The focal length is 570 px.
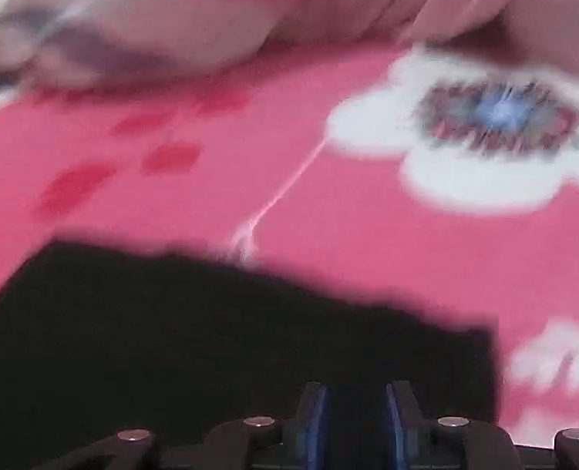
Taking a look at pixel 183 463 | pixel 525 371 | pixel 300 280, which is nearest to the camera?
pixel 183 463

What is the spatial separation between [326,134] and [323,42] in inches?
6.95

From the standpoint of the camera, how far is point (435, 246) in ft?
0.953

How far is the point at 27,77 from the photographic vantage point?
0.584m

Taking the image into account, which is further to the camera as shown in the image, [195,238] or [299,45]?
[299,45]

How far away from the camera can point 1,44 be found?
0.566 meters

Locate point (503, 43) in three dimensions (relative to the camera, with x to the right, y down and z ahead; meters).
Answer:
(0.195, -0.181, 0.490)

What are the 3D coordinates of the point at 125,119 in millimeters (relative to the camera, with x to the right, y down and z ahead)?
(-144, -101, 483)

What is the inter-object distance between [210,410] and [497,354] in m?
0.114

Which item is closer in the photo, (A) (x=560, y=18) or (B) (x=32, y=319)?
(B) (x=32, y=319)

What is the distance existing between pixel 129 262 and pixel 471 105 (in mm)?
281

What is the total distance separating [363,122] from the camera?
41.8 centimetres

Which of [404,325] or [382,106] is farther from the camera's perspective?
[382,106]

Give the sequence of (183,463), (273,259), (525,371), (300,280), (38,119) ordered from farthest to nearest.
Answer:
1. (38,119)
2. (273,259)
3. (300,280)
4. (525,371)
5. (183,463)

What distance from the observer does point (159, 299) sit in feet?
0.828

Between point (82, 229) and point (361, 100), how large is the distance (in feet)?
0.763

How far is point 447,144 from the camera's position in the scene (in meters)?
0.378

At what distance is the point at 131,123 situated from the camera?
0.475 m

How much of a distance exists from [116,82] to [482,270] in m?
0.392

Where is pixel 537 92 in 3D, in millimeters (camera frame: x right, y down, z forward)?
(197, -117, 424)

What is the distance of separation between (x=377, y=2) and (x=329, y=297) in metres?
0.369

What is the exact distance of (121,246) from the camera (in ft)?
0.962

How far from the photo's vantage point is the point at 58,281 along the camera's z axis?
0.897ft
